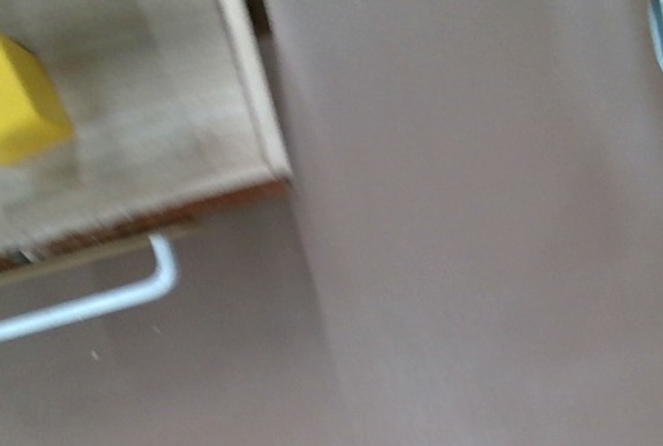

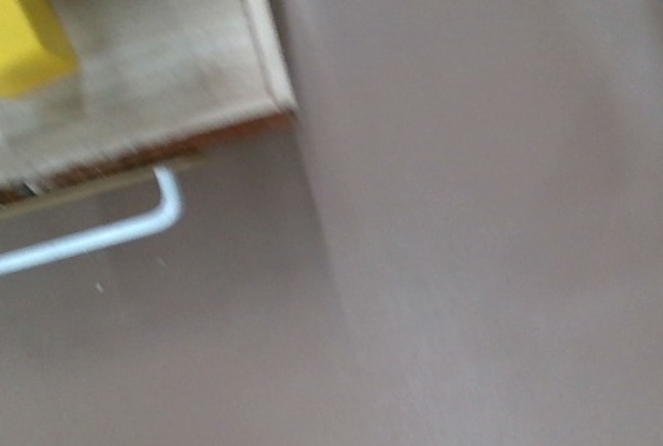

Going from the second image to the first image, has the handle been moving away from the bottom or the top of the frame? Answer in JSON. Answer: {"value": "the top"}
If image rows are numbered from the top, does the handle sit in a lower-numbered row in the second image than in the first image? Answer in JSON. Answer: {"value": "yes"}
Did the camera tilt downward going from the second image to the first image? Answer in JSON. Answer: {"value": "no"}
